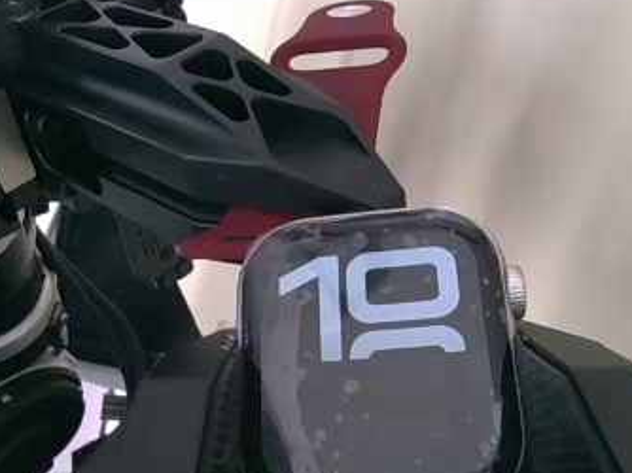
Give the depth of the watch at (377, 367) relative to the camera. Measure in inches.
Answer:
3.6 inches
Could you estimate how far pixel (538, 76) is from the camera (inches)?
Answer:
7.3 inches
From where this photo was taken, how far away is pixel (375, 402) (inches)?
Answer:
3.5 inches
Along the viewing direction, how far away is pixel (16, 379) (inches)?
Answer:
11.6 inches
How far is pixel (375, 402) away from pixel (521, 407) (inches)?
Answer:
0.7 inches
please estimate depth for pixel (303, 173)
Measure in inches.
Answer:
4.3 inches
